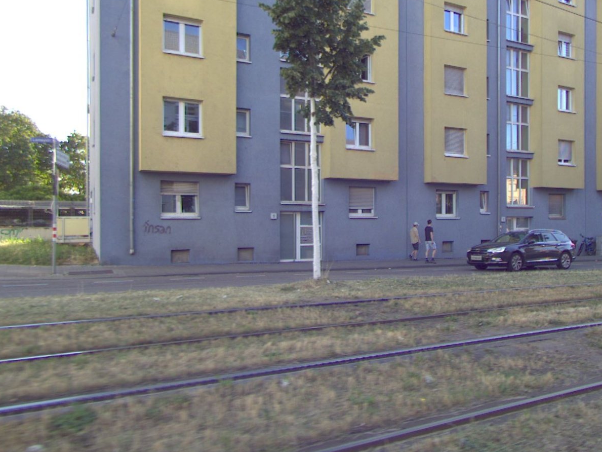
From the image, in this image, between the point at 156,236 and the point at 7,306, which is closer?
the point at 7,306

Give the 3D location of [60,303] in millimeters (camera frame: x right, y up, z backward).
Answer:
(-3454, -1065, -7439)

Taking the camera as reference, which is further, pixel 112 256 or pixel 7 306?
pixel 112 256

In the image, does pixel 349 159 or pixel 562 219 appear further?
pixel 562 219

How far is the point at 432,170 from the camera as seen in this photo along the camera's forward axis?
2240cm

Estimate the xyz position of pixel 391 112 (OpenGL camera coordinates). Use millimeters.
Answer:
(3953, 4738, -21453)

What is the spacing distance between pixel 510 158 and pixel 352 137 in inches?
390

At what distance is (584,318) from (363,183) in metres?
15.7

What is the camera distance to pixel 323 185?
2082 centimetres

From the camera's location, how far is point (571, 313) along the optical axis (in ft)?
22.0

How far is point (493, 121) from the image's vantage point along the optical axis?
2468 cm

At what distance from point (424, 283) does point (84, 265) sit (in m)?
11.0

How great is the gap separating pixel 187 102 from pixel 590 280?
54.7 feet

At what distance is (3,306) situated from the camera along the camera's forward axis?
7.10 metres

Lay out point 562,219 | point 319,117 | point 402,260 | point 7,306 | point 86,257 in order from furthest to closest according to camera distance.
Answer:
point 562,219
point 402,260
point 86,257
point 319,117
point 7,306

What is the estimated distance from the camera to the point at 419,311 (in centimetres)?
723

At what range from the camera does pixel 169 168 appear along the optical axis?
1830cm

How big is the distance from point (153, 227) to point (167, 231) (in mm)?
516

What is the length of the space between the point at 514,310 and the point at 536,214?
21.3m

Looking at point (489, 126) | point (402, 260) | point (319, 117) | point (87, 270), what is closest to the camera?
point (319, 117)

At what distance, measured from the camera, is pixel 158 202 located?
18437 millimetres

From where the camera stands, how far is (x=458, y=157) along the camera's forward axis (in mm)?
23055

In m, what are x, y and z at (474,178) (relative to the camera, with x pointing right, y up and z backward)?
(8.40, 2.20, -23.53)
